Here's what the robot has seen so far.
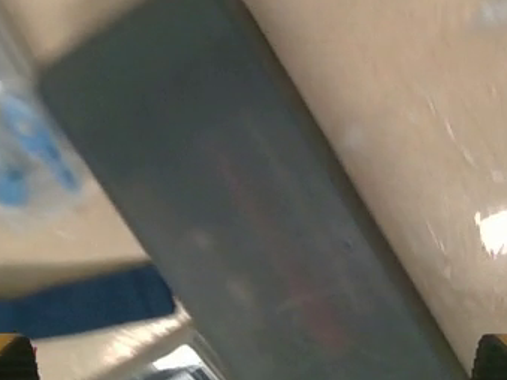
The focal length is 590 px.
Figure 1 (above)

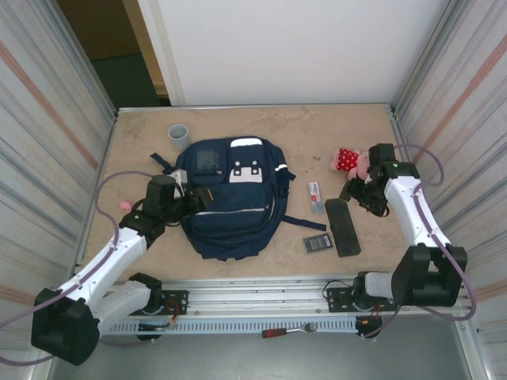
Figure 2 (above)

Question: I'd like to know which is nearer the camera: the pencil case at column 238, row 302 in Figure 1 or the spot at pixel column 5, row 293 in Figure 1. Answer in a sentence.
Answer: That would be the pencil case at column 238, row 302 in Figure 1.

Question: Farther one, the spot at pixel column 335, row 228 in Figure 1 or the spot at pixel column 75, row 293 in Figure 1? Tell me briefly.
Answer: the spot at pixel column 75, row 293 in Figure 1

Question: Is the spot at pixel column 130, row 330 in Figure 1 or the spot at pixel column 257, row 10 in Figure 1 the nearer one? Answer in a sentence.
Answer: The spot at pixel column 257, row 10 in Figure 1 is the nearer one.

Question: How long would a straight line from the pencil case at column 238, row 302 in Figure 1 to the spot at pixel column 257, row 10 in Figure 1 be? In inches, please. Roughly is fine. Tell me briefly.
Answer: Approximately 4 in.

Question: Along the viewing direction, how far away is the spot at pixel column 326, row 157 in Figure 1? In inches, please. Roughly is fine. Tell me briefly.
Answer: 7 in.

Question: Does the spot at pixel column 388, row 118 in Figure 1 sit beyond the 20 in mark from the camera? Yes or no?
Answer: No.

